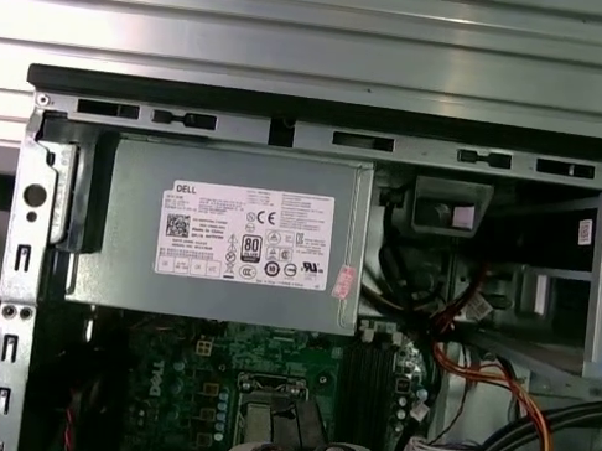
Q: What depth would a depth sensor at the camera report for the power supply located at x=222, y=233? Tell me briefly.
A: 220 millimeters.
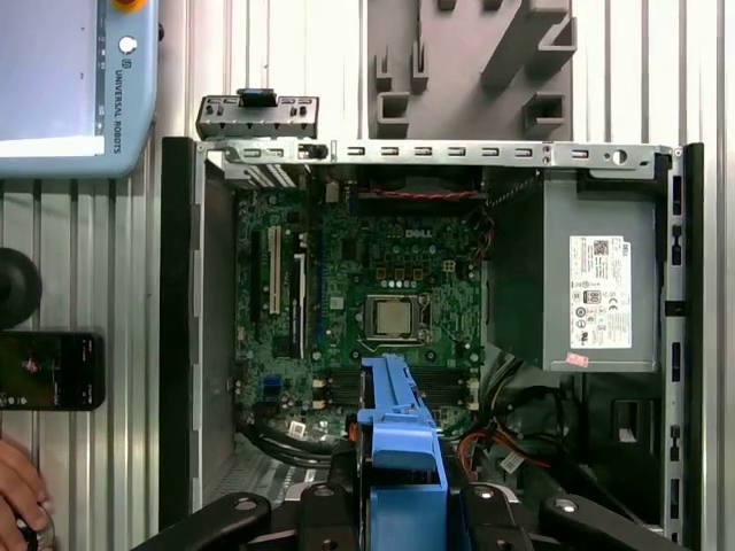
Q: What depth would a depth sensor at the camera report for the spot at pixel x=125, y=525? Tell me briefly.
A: 471 millimeters.
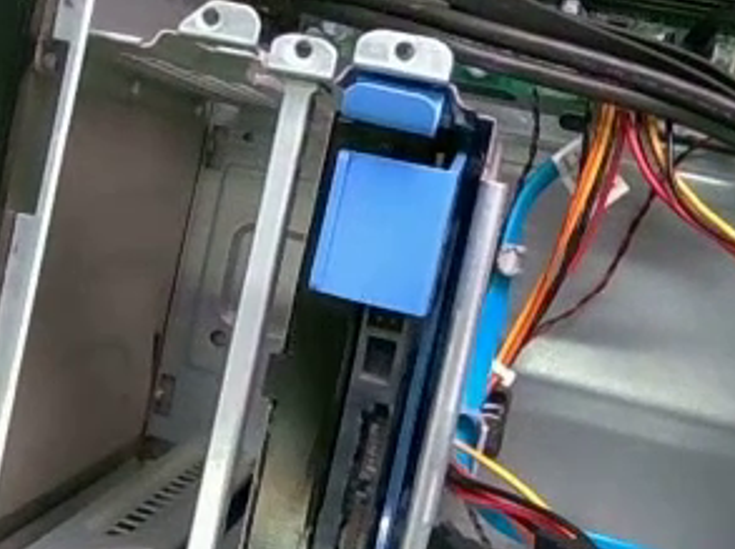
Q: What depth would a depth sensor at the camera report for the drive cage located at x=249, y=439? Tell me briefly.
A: 189 millimeters.
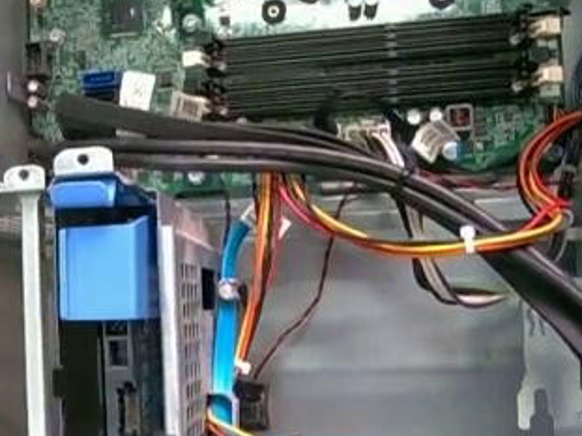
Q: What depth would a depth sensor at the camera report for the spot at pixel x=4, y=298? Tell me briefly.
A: 324 millimeters.
